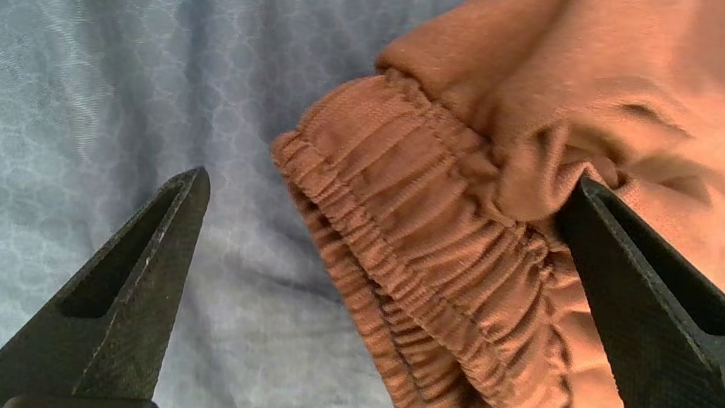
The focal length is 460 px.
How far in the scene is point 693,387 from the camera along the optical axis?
71mm

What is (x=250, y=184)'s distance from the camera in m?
0.143

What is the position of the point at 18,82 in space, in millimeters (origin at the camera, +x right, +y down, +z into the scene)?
(-85, -30, 109)

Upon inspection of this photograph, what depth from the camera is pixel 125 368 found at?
0.076 metres

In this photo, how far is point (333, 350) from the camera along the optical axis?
178 mm

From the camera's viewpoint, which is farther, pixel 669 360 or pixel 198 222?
pixel 198 222

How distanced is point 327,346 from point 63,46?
0.426 ft

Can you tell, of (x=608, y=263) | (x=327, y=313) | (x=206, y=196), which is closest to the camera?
(x=608, y=263)

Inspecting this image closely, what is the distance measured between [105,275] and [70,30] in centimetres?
6.8

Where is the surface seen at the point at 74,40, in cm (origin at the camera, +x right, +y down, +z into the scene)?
(-7.2, -4.1, 11.1)

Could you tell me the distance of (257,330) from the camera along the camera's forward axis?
158mm

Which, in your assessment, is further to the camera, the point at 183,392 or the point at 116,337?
the point at 183,392

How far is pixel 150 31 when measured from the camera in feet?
0.388

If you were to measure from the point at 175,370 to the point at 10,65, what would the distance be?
0.327 feet

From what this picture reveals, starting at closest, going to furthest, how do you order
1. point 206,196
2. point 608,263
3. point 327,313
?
point 608,263, point 206,196, point 327,313

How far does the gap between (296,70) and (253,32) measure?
1.7 cm

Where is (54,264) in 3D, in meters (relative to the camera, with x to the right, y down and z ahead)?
(-0.085, 0.017, 0.123)

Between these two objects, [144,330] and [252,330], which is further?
[252,330]

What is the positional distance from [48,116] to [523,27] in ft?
0.412

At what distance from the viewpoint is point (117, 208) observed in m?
0.125

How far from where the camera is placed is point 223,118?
134 millimetres

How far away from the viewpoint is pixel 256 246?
0.490 ft

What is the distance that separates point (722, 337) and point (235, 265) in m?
0.123
